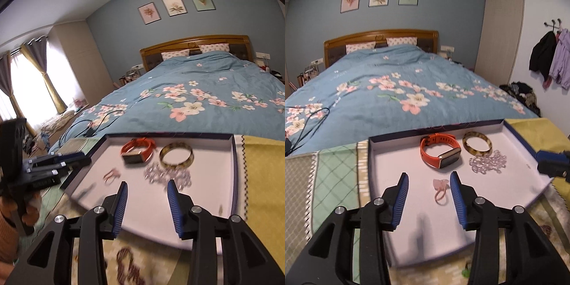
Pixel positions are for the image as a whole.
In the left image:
<question>Would the shallow white-lined tray at (211, 186) be more than 0.3 m from the camera in this shot? Reply YES or NO.</question>
<answer>NO</answer>
<question>Quick one: depth of point (177, 60) (m)?</question>
<answer>1.546</answer>
<question>How far is point (178, 264) from me, looking through this camera (m)?</question>
<answer>0.100</answer>
<question>camera to point (112, 40) longer than camera to point (161, 154)? Reply YES or NO.</question>
<answer>YES</answer>
<question>I'd like to know the distance between the shallow white-lined tray at (211, 186) and point (177, 60). In m, please.</question>
<answer>1.860</answer>
<question>Any idea how far point (225, 144) is from point (112, 40) (m)?</question>
<answer>2.876</answer>
